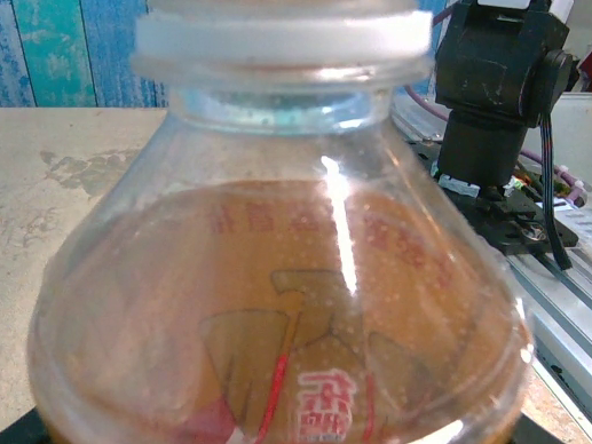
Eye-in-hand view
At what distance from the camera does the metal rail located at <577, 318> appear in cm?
27.5 cm.
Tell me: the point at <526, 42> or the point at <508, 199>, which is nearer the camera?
The point at <526, 42>.
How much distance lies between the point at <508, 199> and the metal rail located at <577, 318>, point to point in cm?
12.5 cm.
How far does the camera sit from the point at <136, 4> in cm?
54.6 cm.
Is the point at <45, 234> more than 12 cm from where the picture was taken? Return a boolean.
True
